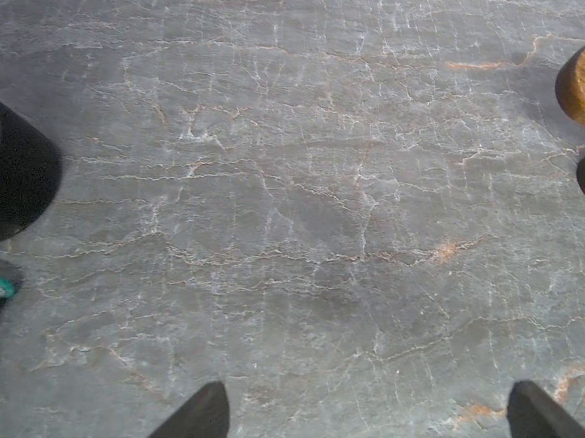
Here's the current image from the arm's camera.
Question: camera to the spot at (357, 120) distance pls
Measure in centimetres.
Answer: The depth is 27.0 centimetres.

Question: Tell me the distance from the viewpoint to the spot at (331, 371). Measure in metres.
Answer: Estimated at 0.211 metres.

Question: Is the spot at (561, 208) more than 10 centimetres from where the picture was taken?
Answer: Yes

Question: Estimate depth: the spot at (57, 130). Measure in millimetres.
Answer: The camera is 289 millimetres from the spot at (57, 130).

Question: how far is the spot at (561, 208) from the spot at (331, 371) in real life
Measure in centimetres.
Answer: 21.5 centimetres

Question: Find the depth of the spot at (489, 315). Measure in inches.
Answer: Maybe 8.3 inches.

